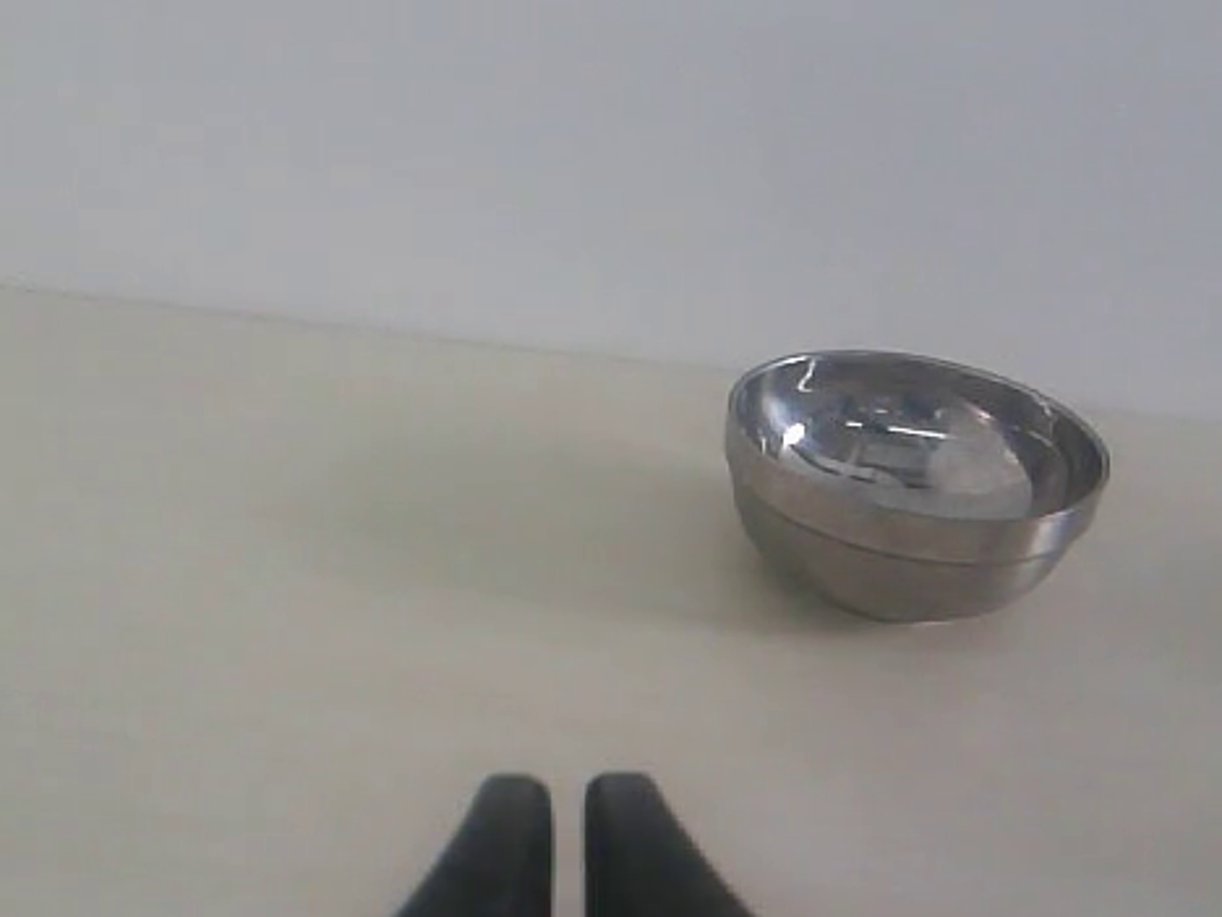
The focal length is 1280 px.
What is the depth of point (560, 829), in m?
0.100
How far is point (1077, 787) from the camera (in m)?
0.424
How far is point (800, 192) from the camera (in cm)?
62.2
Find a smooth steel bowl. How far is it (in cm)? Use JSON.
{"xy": [920, 484], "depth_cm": 50.5}
